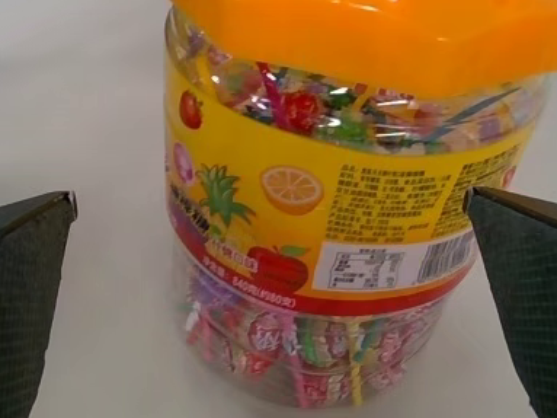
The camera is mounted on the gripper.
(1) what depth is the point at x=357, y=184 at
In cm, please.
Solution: Its depth is about 17.6 cm.
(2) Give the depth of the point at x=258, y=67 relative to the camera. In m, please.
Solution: I'd estimate 0.164 m.
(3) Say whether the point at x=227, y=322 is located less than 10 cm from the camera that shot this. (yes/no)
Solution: no
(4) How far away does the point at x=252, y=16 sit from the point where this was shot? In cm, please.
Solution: Approximately 14.7 cm.
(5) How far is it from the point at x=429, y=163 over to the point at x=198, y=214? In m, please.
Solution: Around 0.083 m.
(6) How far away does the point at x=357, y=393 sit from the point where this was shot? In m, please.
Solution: Looks like 0.270 m.
